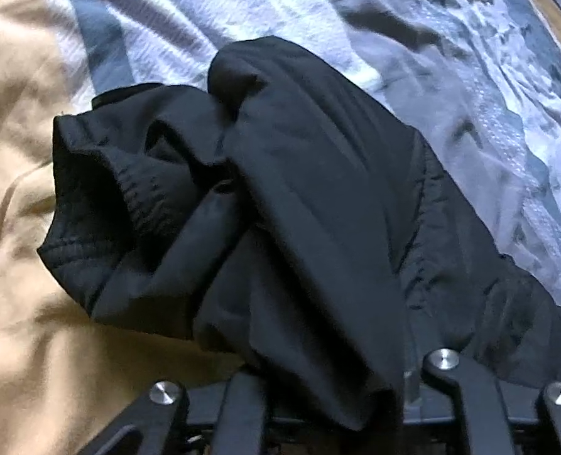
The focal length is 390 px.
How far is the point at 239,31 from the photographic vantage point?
21.7 cm

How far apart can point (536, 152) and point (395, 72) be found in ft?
0.936

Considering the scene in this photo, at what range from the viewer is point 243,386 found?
76 mm

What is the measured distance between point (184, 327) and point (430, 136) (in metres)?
0.263

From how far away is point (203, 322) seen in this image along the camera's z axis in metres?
0.089

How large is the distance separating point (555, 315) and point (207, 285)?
0.959ft

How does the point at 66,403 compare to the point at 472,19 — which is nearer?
the point at 66,403

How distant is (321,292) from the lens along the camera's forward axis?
0.075 metres

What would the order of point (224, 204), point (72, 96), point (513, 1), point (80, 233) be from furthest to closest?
point (513, 1), point (72, 96), point (80, 233), point (224, 204)

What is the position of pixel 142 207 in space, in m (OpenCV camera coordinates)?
(-0.035, -0.004, 0.094)

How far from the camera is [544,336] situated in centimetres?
23.3

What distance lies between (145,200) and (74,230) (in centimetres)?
3.9

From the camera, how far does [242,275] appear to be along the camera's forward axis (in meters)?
0.085

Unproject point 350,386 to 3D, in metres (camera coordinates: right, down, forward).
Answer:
(0.013, 0.033, 0.075)

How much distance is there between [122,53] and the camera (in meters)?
0.178

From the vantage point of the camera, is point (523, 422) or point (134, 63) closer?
point (523, 422)

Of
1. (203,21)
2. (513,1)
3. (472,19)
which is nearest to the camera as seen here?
(203,21)

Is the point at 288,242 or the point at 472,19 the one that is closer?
the point at 288,242

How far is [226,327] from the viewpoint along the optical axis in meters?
0.086

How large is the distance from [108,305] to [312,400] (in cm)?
6.3

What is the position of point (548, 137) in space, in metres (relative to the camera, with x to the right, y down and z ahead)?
(0.403, -0.132, 0.475)

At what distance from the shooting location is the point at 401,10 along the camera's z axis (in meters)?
0.323

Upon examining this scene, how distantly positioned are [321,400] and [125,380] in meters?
0.111
